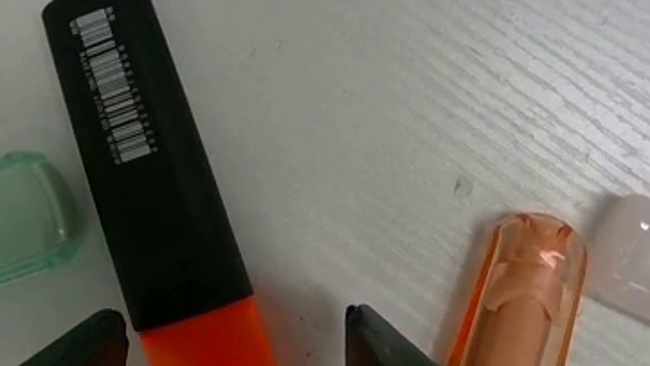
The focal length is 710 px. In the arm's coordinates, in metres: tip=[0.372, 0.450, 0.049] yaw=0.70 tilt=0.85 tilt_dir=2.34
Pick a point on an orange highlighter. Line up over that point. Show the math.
Orange highlighter: pixel (180, 273)
Going straight down, the gripper lands at: (234, 324)
Gap right in the image ~ -0.012 m
Gap up in the image ~ 0.011 m
Image right, in the arm's axes = (cos(yaw), sin(yaw)) = (cos(0.70), sin(0.70)) = (0.765, 0.644)
Image up, in the arm's axes = (-sin(yaw), cos(yaw)) = (-0.644, 0.765)
Move = gap right * image right + gap up * image up = -0.012 * (0.765, 0.644) + 0.011 * (-0.644, 0.765) = (-0.016, 0.001) m
Target = tip + move = (0.372, 0.450) + (-0.016, 0.001) = (0.356, 0.451) m
Length of the move = sqrt((-0.016)**2 + 0.001**2) = 0.016 m
Lined up before the move (within 0.02 m)? 0.016 < 0.02, so yes
